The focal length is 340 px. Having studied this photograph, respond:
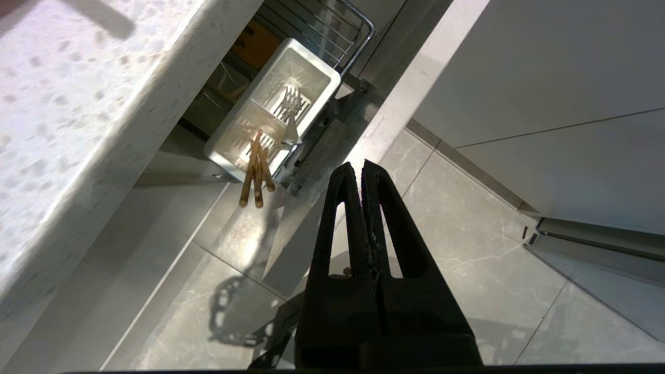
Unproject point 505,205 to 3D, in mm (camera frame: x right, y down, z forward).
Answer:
(526, 48, 1023)

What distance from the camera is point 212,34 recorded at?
153 millimetres

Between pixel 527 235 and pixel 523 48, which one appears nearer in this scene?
pixel 523 48

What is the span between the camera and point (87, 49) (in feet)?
0.426

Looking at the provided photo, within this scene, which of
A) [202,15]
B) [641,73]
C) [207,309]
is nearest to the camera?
[202,15]

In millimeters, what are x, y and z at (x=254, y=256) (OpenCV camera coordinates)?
(-223, 191, 956)

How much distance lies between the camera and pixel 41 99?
0.127 metres

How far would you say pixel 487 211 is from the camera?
102.0 cm

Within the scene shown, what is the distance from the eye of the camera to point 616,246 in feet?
2.387

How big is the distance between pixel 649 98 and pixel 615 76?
51 millimetres

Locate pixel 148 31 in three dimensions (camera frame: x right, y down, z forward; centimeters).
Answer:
(-7.4, -6.3, 13.4)

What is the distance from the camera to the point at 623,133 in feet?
1.562

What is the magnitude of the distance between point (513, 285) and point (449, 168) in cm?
41.3

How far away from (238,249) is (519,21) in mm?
821

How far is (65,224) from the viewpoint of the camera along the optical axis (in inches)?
5.36

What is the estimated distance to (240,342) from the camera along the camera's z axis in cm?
95.7

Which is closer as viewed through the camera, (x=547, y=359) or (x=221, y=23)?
(x=221, y=23)

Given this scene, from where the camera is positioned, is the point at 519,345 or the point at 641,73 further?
the point at 519,345

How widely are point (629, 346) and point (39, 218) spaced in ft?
4.880

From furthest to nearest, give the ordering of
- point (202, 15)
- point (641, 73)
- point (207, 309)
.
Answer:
point (207, 309), point (641, 73), point (202, 15)

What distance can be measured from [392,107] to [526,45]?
341mm

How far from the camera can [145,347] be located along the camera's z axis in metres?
0.946

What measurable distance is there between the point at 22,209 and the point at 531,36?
1.622 ft
